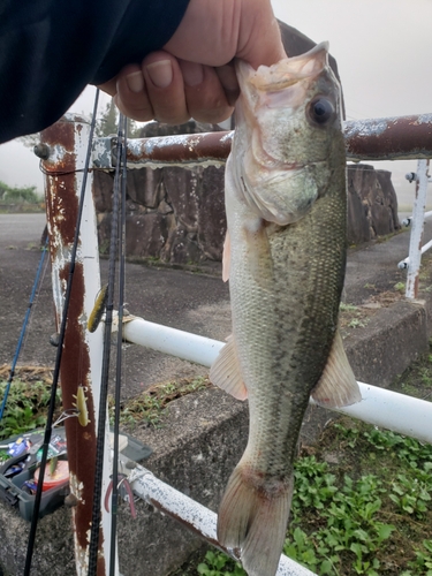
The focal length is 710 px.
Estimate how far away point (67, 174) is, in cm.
96.6
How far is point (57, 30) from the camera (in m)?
0.735
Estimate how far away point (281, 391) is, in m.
0.824
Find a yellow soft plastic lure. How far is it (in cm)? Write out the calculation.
Position in the image: (98, 309)
Edges: (90, 331), (106, 285)
Size in pixels = √((106 − 90)² + (331 − 285)²) = 49 px
Actual size ≈ 6.5 cm
Depth = focal length × actual size / size in pixels = 710 × 6.5 / 49 = 94.2 cm
